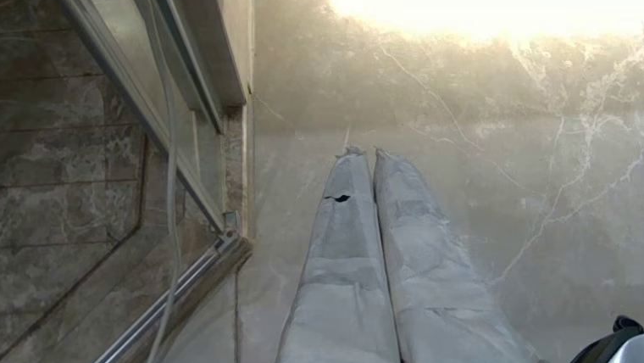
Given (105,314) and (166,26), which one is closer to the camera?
(166,26)

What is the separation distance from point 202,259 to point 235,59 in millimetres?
233

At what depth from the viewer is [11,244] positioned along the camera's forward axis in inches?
25.87

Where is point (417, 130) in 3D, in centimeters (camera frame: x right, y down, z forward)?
(12.6, -6.7, 75.0)

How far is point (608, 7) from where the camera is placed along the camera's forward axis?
82.5 centimetres

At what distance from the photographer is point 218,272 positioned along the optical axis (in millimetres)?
648

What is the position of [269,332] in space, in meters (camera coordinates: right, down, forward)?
(-0.064, 0.179, 0.640)

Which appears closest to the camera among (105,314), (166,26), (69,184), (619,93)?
(166,26)

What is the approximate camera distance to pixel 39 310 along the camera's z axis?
0.62 metres

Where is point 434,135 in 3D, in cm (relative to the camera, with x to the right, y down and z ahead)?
(14.8, -6.0, 74.6)

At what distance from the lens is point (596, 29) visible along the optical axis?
809 millimetres

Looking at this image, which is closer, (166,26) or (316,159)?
(166,26)

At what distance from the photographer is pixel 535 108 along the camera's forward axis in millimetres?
760

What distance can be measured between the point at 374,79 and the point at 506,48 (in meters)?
0.20

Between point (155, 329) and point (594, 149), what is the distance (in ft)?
1.97

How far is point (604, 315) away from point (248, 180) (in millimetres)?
452

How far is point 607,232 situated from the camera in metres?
0.69

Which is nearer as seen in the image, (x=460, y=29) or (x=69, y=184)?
(x=69, y=184)

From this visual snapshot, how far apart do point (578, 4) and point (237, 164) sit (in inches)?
22.12

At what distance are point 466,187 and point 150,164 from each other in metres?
0.41

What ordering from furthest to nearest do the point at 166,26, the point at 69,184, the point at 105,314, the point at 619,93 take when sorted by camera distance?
the point at 619,93 → the point at 69,184 → the point at 105,314 → the point at 166,26

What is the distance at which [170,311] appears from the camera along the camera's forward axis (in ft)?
1.99

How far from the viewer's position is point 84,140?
0.72 m
